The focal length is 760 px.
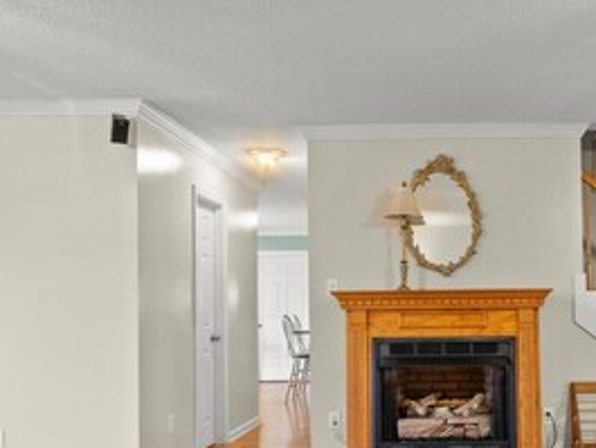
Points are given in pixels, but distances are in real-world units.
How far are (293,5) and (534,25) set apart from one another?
107 cm

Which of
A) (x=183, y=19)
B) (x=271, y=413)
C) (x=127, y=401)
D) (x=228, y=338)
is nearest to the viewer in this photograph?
(x=183, y=19)

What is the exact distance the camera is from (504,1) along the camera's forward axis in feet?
10.3

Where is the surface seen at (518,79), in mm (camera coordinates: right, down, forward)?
(1226, -800, 4170)

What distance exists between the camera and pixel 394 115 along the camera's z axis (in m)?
5.05

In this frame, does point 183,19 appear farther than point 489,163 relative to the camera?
No

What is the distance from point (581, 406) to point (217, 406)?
3.04 meters

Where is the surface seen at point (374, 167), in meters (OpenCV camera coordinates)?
(0.55, -0.39, 5.36)

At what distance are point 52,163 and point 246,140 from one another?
57.0 inches

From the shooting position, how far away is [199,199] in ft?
20.3

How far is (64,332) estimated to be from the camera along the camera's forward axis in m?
4.87

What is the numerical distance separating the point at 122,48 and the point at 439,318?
7.71 feet

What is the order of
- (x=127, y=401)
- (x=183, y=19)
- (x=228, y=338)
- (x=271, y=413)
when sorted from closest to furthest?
(x=183, y=19) < (x=127, y=401) < (x=228, y=338) < (x=271, y=413)

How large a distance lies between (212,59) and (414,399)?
2.42 meters

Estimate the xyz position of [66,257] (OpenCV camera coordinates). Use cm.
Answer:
(-136, 22, 493)

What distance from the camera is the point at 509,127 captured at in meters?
5.18

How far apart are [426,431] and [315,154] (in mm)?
2064

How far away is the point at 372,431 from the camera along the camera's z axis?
470 centimetres

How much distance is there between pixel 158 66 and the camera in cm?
425

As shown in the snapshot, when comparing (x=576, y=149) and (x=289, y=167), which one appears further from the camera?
(x=289, y=167)

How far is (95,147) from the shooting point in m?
4.98

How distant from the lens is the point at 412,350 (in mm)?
4746

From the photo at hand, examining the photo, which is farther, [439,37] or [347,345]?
[347,345]
